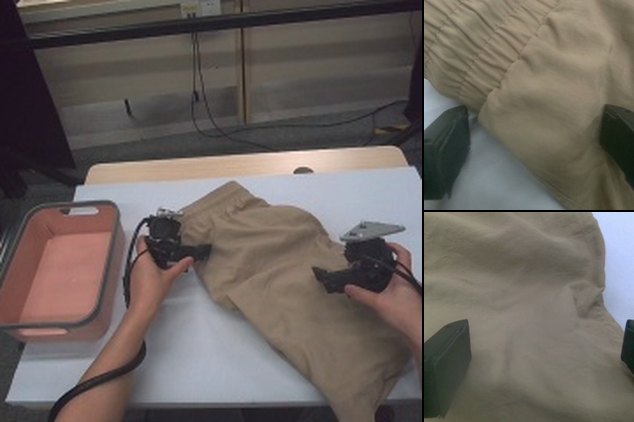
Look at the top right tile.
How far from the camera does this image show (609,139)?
0.287 ft

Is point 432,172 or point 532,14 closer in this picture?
point 432,172

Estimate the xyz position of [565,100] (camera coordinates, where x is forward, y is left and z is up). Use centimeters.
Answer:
(8.2, -1.5, 0.2)

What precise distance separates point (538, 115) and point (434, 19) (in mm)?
58

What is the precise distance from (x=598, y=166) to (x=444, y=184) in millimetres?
67

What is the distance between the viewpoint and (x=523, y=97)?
0.258 feet

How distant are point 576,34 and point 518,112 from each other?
4.7 cm

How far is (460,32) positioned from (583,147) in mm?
71

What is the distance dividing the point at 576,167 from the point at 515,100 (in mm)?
40

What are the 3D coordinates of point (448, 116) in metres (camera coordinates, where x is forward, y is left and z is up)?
(0.078, 0.034, -0.005)

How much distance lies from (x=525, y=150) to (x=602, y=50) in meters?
0.062

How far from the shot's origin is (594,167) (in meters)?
0.088

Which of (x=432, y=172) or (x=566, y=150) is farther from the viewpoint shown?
(x=566, y=150)

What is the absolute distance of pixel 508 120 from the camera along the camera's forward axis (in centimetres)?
7.9

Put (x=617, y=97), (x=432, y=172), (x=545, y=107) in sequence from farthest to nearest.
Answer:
(x=617, y=97) > (x=545, y=107) > (x=432, y=172)

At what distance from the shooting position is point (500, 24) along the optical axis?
0.266 feet

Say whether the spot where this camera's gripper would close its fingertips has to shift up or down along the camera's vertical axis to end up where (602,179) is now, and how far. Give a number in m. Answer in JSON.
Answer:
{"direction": "down", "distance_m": 0.027}

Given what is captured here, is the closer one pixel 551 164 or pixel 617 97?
pixel 551 164

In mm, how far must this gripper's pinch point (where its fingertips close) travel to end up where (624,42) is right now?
70

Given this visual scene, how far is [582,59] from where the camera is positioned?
0.293 ft

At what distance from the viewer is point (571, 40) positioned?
0.089 metres

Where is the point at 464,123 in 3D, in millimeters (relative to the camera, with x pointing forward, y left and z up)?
(81, 28, -8)

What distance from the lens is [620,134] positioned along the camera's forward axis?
8.2 centimetres

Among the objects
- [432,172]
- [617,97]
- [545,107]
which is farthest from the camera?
[617,97]

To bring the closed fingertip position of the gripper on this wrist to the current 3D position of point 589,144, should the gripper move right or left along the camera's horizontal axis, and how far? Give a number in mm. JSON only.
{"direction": "right", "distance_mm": 25}

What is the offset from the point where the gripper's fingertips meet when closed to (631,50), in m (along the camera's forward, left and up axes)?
(0.001, -0.057, 0.040)

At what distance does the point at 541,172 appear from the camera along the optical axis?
0.082m
